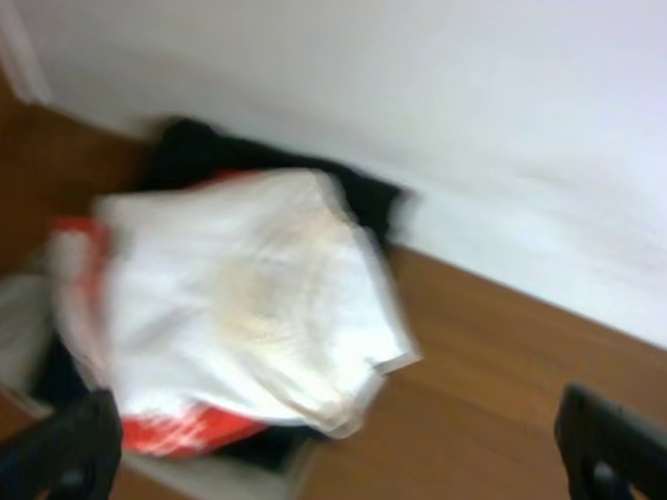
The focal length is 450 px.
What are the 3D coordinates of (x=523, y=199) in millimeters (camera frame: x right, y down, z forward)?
(181, -49, 427)

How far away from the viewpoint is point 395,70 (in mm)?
365

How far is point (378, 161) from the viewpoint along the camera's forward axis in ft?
1.470

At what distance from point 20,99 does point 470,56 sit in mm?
497

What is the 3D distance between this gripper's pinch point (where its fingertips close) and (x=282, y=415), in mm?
253

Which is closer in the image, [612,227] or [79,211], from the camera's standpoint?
[612,227]

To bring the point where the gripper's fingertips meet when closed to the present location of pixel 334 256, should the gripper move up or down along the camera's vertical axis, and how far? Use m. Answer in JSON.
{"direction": "up", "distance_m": 0.029}

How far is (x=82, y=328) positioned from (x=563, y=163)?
0.404 meters

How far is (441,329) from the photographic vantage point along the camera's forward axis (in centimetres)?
49.0

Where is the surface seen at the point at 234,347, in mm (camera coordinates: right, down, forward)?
(-71, 70, 325)

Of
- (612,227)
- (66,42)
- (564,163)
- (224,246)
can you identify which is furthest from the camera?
(66,42)

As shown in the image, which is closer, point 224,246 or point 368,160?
point 224,246

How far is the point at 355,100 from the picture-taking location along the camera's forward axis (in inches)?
15.77

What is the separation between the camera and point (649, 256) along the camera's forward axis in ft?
1.419

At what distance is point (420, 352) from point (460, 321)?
6.4 centimetres

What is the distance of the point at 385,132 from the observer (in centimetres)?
41.8

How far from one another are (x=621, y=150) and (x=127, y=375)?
0.410 meters

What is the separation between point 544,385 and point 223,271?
0.366m

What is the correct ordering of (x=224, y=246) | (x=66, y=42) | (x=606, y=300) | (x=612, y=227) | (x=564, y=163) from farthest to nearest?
(x=606, y=300), (x=66, y=42), (x=612, y=227), (x=564, y=163), (x=224, y=246)

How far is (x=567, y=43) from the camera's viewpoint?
12.07 inches

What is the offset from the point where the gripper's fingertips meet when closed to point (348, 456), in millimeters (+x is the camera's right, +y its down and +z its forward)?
(12, 153, 311)

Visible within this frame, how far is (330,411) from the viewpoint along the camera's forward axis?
327 millimetres

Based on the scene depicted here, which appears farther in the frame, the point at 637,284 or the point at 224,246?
the point at 637,284

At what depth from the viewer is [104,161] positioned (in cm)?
50.3

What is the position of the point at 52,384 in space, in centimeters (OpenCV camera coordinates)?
(-21.6, 10.3, 34.8)

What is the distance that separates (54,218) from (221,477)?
305 millimetres

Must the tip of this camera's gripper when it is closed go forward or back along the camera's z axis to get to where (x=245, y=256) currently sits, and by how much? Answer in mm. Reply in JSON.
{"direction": "forward", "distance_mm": 249}
